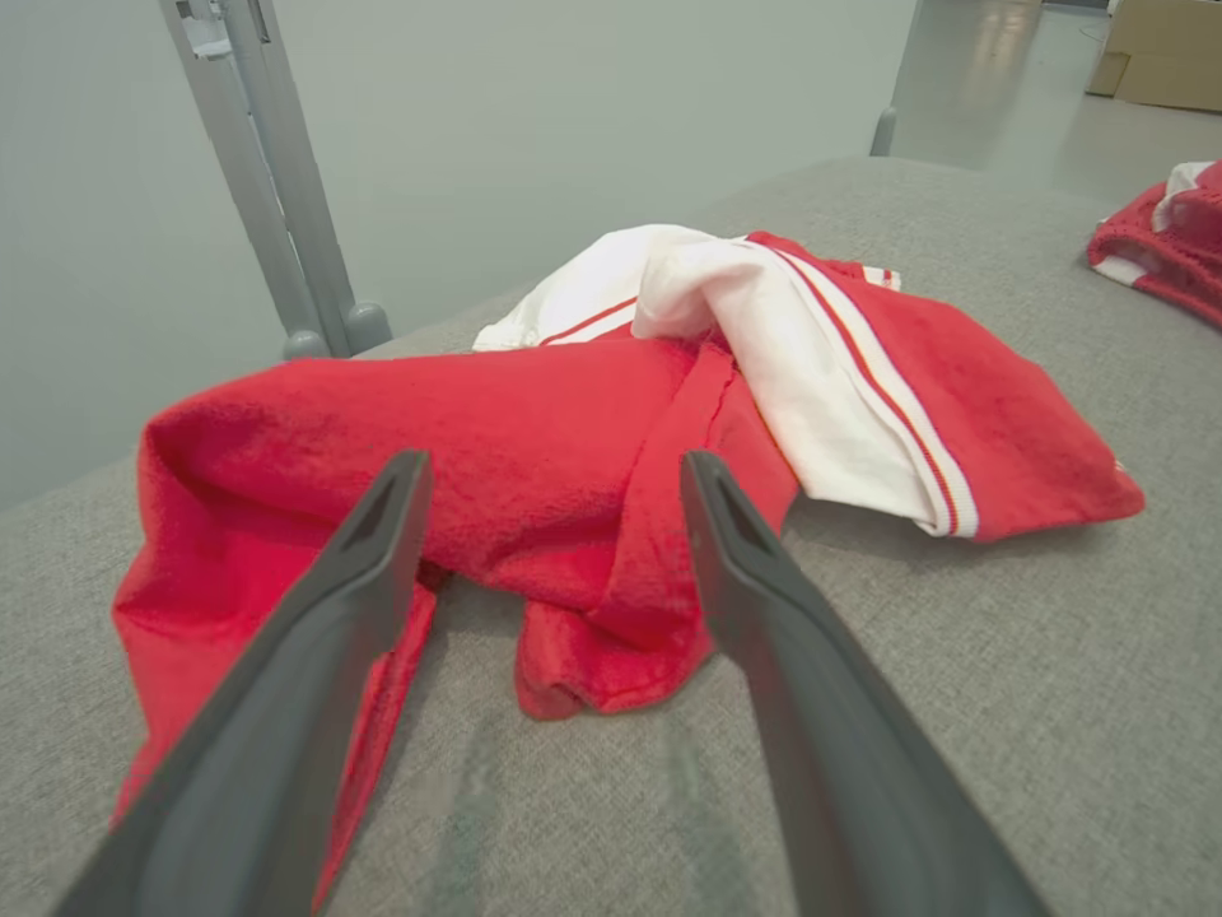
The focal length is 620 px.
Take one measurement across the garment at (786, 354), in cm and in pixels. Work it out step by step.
Actual size: about 23.7 cm
Edge pixels: (572, 260), (1139, 511)
Size in the image = sqrt((1139 - 572)^2 + (511 - 260)^2) = 620 px
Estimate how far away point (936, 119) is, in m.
1.859
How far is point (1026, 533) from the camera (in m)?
0.195
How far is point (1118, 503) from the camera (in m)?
0.179
